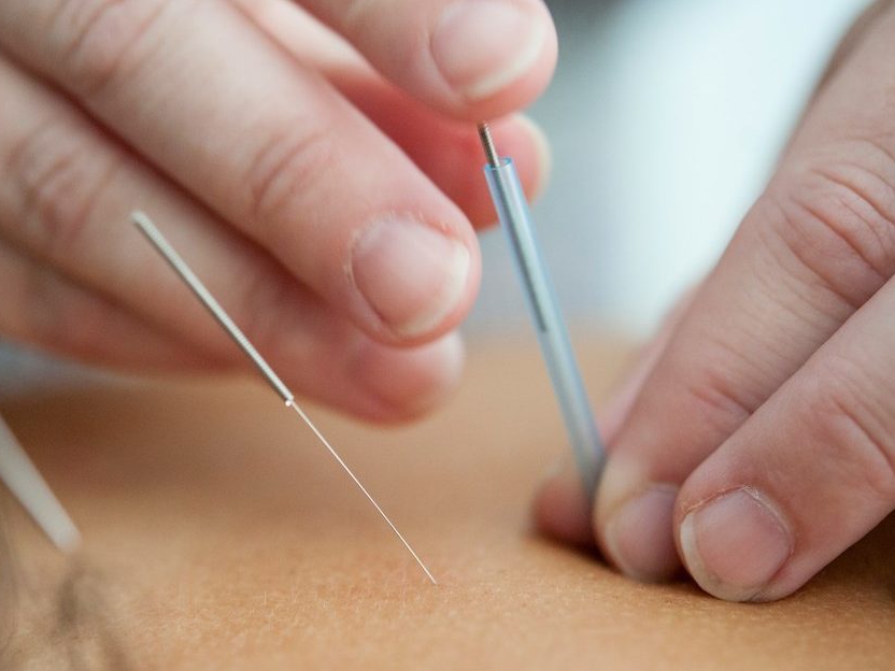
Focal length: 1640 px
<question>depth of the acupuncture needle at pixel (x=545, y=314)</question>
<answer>18.0cm</answer>
